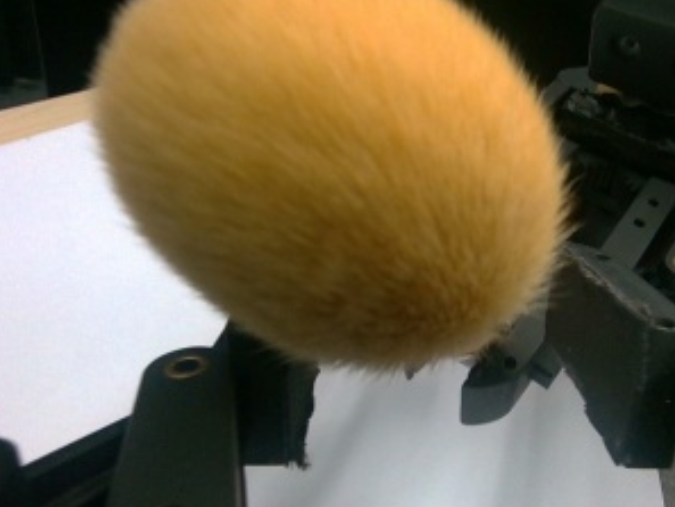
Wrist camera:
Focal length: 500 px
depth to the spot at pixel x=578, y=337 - 10.3cm.
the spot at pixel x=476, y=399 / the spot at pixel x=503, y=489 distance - 16.7cm.
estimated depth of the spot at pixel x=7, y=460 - 6.8cm.
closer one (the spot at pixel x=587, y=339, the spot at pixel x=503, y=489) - The spot at pixel x=587, y=339.
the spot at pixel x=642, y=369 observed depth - 8.1cm.
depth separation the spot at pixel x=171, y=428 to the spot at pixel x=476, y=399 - 2.5cm.
